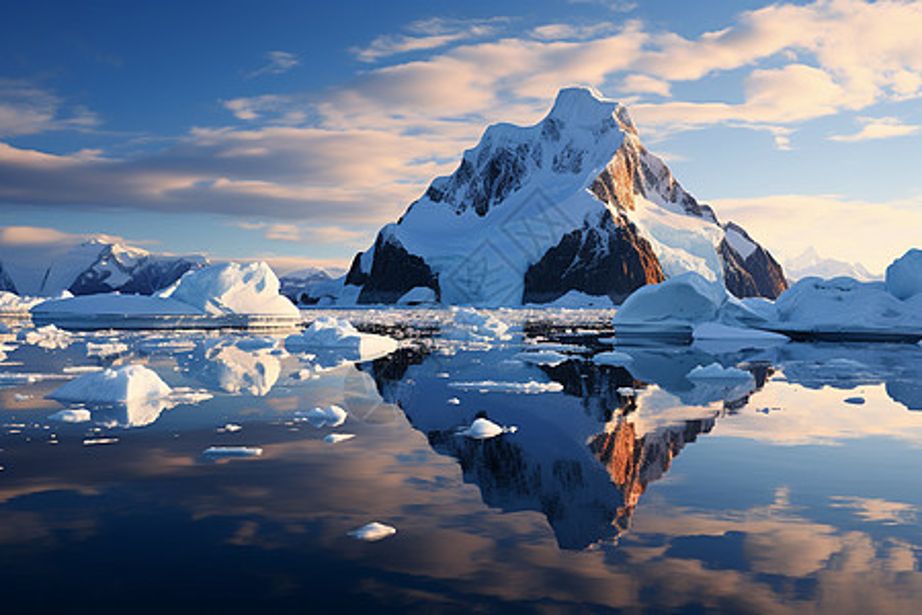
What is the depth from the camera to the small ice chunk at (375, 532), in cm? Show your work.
Edges: (352, 538), (392, 526)
True size across the line of sight ≈ 30.3 cm
Apparent size = √((392 - 352)² + (538 - 526)²) = 42 px
Focal length ≈ 730 px
Distance from the camera = focal length · true size / apparent size = 730 · 30.3 / 42 = 526.6 cm
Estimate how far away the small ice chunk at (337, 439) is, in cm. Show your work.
Edges: (323, 438), (354, 438)
True size across the line of sight ≈ 36.7 cm
Apparent size = 354 - 323 = 31 px
Distance from the camera = focal length · true size / apparent size = 730 · 36.7 / 31 = 864.2 cm
